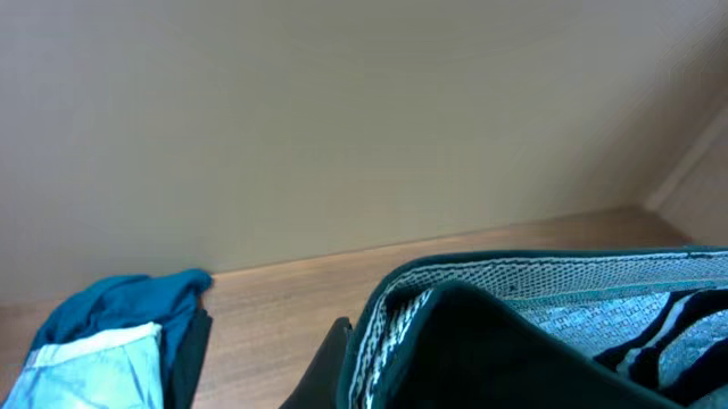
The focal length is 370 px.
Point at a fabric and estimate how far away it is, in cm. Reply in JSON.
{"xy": [97, 370], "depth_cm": 56.2}
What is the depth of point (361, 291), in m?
0.74
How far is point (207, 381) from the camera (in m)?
0.59
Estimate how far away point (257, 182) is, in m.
0.65
